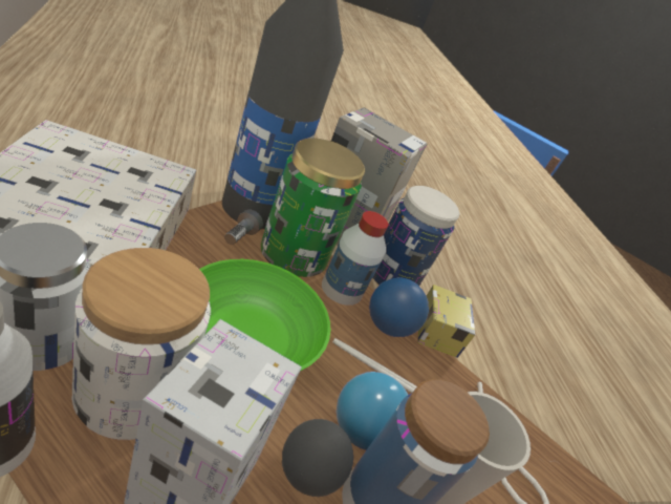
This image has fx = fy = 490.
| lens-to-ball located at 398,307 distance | 0.52 metres. |
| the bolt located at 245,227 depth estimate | 0.59 metres. |
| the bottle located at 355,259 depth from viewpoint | 0.54 metres. |
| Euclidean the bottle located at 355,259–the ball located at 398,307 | 0.07 metres. |
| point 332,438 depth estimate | 0.37 metres. |
